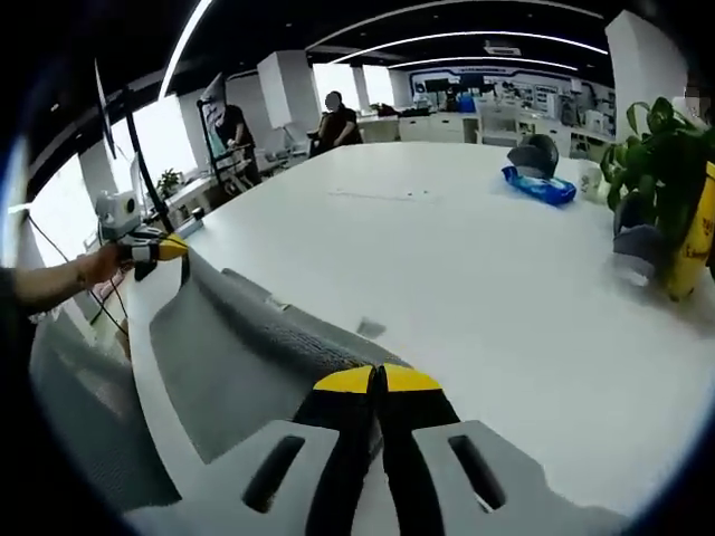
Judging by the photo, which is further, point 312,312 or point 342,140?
point 342,140

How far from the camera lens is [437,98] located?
4406 millimetres

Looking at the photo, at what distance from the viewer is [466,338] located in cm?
19.2

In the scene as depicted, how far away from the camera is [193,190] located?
1.666 meters

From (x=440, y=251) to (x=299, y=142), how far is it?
3349mm

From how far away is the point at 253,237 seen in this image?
447 millimetres

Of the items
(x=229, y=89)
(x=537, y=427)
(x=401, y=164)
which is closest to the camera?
(x=537, y=427)

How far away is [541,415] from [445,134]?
2.677 meters

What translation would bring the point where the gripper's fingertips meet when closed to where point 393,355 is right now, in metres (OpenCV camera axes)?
(0.009, 0.026, 0.063)

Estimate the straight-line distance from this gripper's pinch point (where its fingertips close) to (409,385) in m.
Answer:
0.046

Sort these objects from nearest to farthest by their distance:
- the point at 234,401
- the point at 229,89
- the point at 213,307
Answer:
the point at 234,401
the point at 213,307
the point at 229,89

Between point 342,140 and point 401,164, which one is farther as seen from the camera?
point 342,140

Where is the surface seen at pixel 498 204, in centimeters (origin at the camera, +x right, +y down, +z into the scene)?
(23.3, -10.0, 37.5)

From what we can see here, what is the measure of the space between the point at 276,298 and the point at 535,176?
0.510m

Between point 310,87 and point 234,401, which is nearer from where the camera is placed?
point 234,401

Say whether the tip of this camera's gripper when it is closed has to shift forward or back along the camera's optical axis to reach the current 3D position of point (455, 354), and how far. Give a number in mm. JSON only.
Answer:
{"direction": "forward", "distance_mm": 55}

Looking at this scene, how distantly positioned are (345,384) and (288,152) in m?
3.547

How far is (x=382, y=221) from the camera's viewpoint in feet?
1.279

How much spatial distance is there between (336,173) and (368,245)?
1.482 feet

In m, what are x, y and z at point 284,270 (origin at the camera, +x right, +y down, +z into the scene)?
(-0.125, 0.015, 0.328)

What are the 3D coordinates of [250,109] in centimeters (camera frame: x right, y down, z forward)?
(-236.2, -298.0, 353.9)

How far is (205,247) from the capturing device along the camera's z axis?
0.470m

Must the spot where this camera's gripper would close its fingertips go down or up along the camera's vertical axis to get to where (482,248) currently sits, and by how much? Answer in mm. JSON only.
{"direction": "up", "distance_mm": 71}

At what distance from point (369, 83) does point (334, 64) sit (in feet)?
3.901

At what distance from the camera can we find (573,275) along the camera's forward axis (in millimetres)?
212

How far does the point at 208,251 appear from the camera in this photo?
446 mm

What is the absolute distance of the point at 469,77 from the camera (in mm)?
3906
